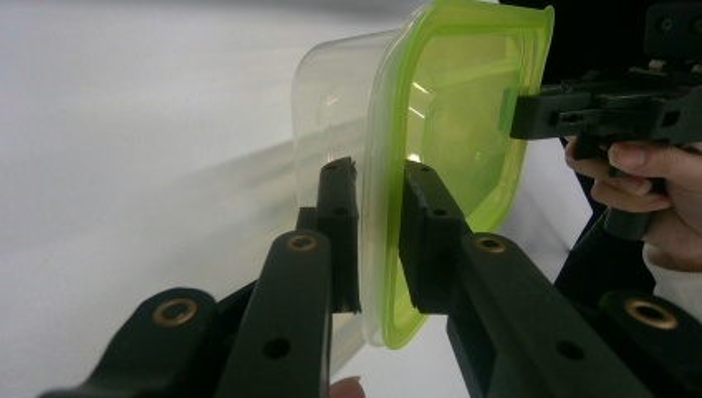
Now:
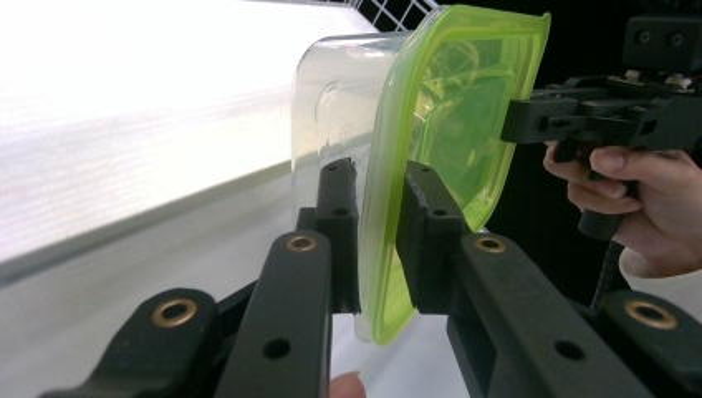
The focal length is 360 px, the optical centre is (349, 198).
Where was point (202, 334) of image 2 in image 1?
on the gripper
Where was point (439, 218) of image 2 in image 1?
on the gripper
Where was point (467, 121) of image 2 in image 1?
moved
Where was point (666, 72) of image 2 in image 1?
moved
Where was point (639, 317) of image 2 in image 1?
on the gripper
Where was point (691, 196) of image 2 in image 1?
out of view
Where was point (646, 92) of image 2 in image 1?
moved
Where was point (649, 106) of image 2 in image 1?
moved
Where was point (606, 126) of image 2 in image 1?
moved
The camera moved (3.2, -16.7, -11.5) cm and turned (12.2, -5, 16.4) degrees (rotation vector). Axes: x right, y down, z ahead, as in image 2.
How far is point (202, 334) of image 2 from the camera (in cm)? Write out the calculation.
Match in image 1: it moves with the camera, so can't triangulate
Estimated depth ≈ 5.4 cm
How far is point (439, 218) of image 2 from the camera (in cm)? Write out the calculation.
Match in image 1: it moves with the camera, so can't triangulate
Estimated depth ≈ 8.0 cm
